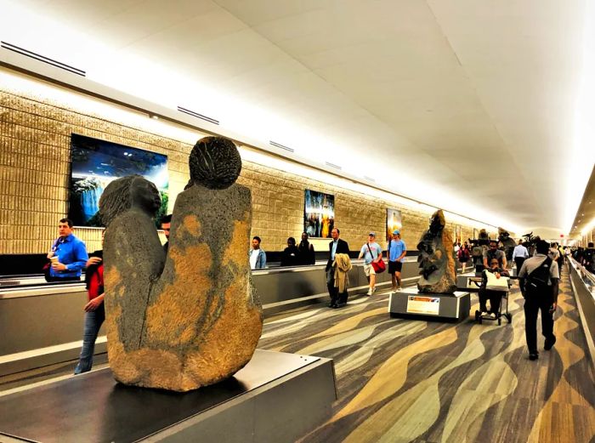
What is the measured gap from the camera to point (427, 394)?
15.8 feet

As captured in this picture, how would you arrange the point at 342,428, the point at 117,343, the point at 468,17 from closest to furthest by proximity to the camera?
1. the point at 117,343
2. the point at 342,428
3. the point at 468,17

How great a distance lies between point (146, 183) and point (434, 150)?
1368 centimetres

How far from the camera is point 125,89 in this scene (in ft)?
26.9

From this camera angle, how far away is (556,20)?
6426 millimetres

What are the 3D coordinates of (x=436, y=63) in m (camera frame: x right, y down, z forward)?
(2.44, -2.78, 8.26)

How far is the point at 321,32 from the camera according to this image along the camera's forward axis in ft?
22.9

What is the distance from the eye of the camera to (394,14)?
6445 mm

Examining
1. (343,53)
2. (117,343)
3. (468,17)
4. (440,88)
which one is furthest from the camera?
(440,88)

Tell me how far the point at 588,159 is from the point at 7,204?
634 inches

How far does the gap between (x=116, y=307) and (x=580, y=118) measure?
11641mm

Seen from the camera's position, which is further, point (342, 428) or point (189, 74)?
point (189, 74)

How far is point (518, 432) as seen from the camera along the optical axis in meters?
3.84

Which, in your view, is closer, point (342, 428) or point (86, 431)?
point (86, 431)

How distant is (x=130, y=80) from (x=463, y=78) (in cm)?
616

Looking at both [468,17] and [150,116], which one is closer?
[468,17]

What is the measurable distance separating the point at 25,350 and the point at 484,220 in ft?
143

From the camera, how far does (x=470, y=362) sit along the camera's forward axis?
6.13 meters

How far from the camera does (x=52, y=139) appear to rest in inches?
298

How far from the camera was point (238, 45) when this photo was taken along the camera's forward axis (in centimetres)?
747

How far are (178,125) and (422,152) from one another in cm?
935

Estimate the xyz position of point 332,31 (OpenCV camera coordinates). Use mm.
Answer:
(523, -2822, 6957)

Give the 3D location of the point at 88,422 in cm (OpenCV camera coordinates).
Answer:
(-111, 107, 251)
